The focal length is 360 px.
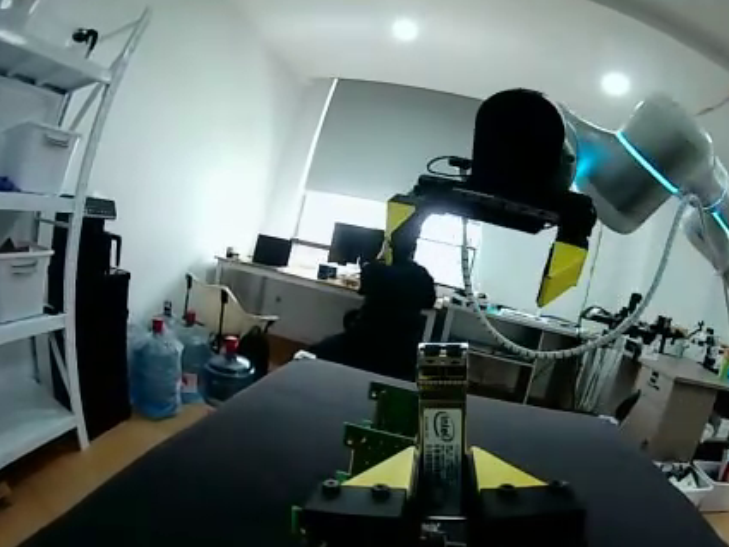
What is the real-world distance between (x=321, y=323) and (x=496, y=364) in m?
1.592

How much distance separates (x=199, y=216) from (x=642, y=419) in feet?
10.494

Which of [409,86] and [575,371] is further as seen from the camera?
[409,86]

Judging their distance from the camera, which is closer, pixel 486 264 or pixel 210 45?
pixel 210 45

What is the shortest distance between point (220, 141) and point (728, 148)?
389.1 cm

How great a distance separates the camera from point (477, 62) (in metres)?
2.282

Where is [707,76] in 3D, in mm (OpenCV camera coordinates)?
(1828, -1266, 1119)

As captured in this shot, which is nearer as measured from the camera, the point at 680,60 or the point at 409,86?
the point at 680,60

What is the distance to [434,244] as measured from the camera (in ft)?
9.857

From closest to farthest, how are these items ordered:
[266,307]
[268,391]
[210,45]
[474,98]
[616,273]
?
[268,391] < [210,45] < [616,273] < [474,98] < [266,307]

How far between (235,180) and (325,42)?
1330 millimetres

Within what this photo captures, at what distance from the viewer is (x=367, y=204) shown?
3.176 metres

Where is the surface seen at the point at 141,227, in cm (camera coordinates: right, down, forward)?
(-141.0, -32.1, 193.6)

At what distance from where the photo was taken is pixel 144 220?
1953 millimetres

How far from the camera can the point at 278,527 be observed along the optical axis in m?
0.251

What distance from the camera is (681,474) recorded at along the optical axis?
112.4 cm

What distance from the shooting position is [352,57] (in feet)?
8.910

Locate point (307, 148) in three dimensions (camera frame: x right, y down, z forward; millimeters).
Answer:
(-583, -1205, 3333)

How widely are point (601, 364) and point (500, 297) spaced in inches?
40.18

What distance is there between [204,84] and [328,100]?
57.40 inches

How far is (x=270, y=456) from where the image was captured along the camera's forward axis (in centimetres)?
36.1

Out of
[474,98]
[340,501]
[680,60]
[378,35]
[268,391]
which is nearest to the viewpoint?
[340,501]

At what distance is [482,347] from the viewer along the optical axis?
2.690 meters
